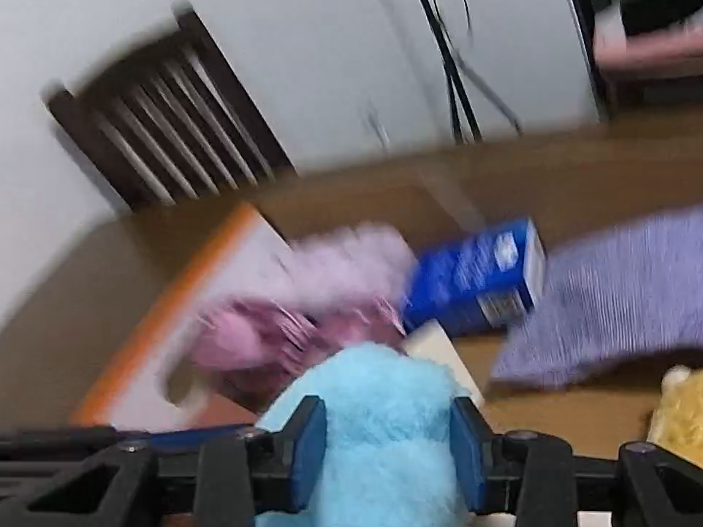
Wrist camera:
<question>Left or right: which direction should I push the blue tissue pack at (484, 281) to close its gap with the photo's centre line?</question>
<answer>left</answer>
<question>Which way should the wrist camera pan, right or left, to push the blue tissue pack out of the image soonest?</question>
<answer>left</answer>
